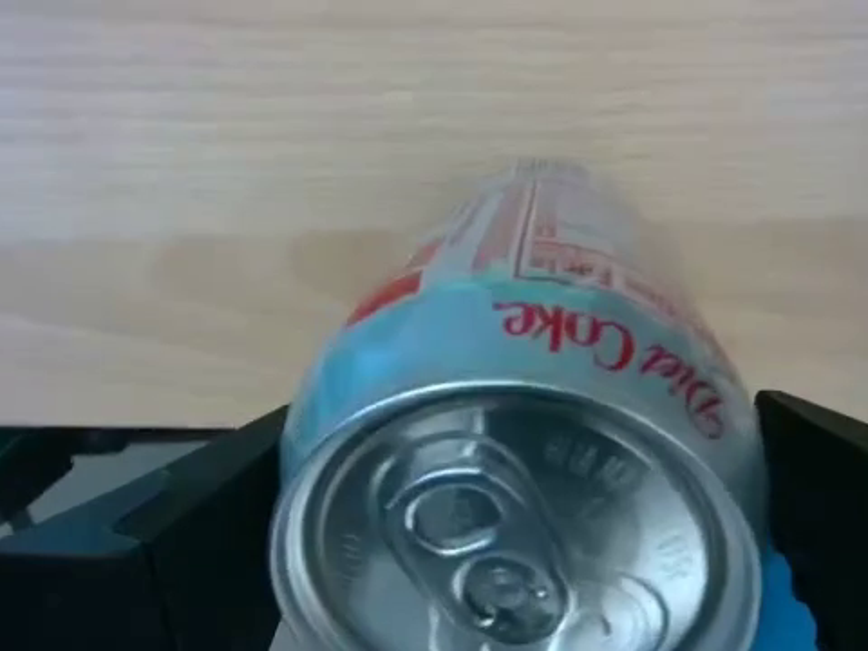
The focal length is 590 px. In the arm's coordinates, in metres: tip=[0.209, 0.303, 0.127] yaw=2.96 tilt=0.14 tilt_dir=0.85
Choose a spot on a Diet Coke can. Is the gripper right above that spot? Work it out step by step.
Diet Coke can: at (507, 452)
Going straight down, the gripper lands at: (561, 427)
Gap right in the picture ≈ -0.008 m
Gap up in the picture ≈ 0.021 m (as if seen from straight overhead; perspective puts the point's pixel below the landing spot)
Picture right, in the arm's axes = (cos(yaw), sin(yaw)) = (cos(2.96), sin(2.96)) = (-0.984, 0.181)
Picture up, in the arm's axes = (-sin(yaw), cos(yaw)) = (-0.181, -0.984)
Move = gap right * picture right + gap up * picture up = -0.008 * (-0.984, 0.181) + 0.021 * (-0.181, -0.984) = (0.004, -0.022) m
New position = tip + move = (0.209, 0.303) + (0.004, -0.022) = (0.213, 0.281) m
Distance to move = sqrt(0.004^2 + (-0.022)^2) = 0.022 m
Lined up (within 0.02 m)? 0.022 >= 0.02, so no
